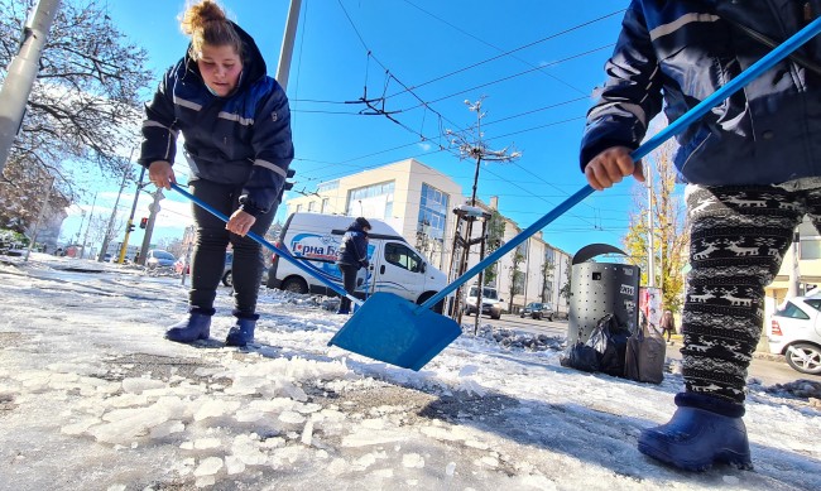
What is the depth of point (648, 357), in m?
2.764
